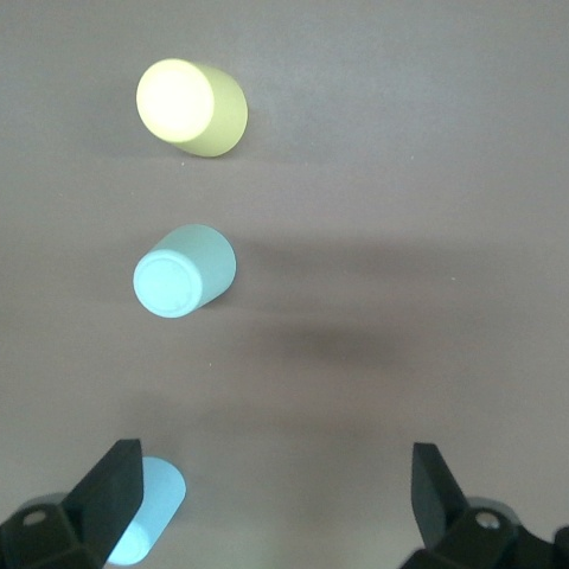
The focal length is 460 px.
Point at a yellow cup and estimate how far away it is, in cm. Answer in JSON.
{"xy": [192, 103], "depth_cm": 32.5}
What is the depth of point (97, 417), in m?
0.493
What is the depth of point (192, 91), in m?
0.323
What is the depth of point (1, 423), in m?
0.501
